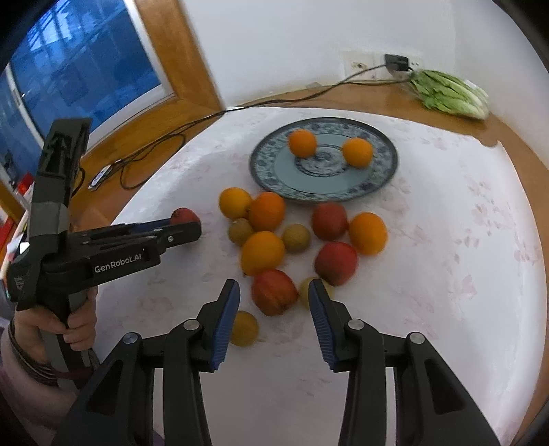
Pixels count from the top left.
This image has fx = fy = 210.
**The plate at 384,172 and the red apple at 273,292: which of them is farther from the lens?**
The plate is deeper.

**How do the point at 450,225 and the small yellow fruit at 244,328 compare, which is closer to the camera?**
the small yellow fruit at 244,328

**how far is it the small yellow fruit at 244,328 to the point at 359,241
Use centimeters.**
That's roughly 10.4 cm.

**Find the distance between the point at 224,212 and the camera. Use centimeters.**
It's 20.1 cm away.

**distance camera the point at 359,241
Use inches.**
Estimated at 5.9 in.

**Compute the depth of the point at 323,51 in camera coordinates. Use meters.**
It's about 0.370 m away.

